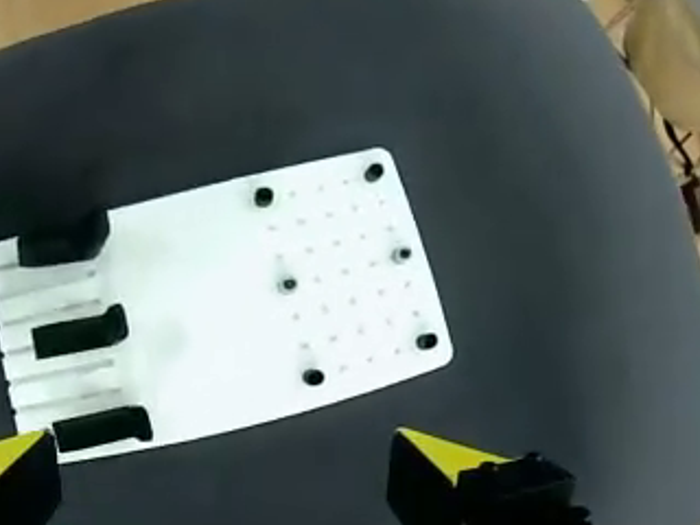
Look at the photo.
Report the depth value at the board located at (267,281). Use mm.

291 mm

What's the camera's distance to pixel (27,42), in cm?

29.1 cm

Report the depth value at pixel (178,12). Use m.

0.325 m

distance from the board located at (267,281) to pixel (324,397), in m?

0.083 m

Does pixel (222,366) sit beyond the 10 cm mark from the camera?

yes

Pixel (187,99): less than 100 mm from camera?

no

